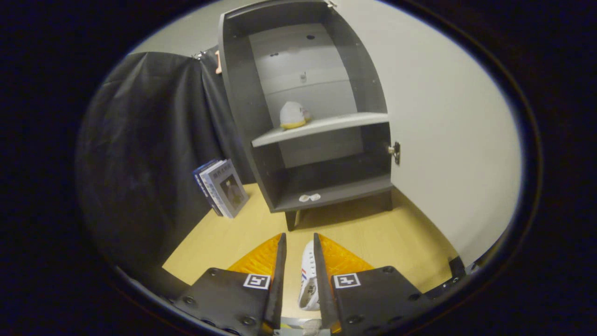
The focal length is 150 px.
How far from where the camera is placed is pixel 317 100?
1.694 feet

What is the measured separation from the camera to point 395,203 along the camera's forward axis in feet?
1.442

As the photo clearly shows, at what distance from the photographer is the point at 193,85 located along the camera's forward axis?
2.059 ft

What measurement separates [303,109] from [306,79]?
262 millimetres

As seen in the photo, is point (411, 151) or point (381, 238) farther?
point (381, 238)

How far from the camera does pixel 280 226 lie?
1.580 feet

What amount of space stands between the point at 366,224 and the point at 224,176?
21.55 inches

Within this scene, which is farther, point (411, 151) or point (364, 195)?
point (364, 195)

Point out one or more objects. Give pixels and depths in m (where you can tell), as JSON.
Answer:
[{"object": "small metal hinge", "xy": [394, 152], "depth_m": 0.320}, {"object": "bottom shelf", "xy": [344, 191], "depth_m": 0.393}, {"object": "yellow wooden floor", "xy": [373, 233], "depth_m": 0.370}, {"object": "shoe cabinet", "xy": [242, 121], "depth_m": 0.289}, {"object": "white shoe", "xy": [308, 275]}, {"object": "lighter shelf", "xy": [326, 125], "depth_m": 0.309}]

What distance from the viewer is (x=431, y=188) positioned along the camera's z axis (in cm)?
21.6

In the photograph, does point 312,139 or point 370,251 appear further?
point 312,139

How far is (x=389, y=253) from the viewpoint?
293 millimetres

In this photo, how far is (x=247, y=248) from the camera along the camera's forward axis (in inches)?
16.17

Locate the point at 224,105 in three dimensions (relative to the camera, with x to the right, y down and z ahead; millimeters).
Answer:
(-470, -471, 746)

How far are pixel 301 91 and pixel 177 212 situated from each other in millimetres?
842

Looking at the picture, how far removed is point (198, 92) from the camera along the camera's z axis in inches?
26.57

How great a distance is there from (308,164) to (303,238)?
335 mm

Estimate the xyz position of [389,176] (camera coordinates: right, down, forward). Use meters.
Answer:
(0.259, 0.007, 0.401)
